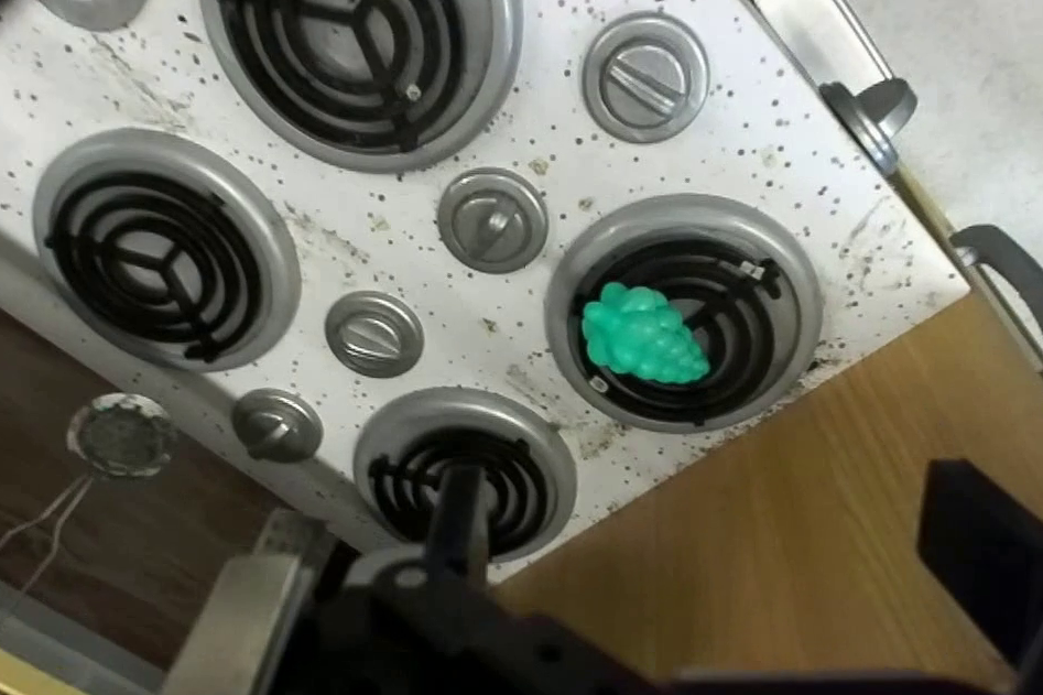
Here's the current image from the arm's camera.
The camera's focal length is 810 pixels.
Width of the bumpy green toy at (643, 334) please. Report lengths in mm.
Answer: 55 mm
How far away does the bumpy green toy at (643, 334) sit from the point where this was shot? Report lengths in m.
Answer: 0.343 m
